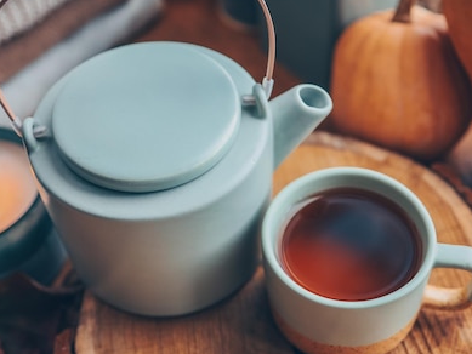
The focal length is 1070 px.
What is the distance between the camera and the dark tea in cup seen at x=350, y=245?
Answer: 0.542 m.
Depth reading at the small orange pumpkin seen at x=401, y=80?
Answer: 0.647 m.
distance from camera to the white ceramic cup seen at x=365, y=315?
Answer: 0.511 m.
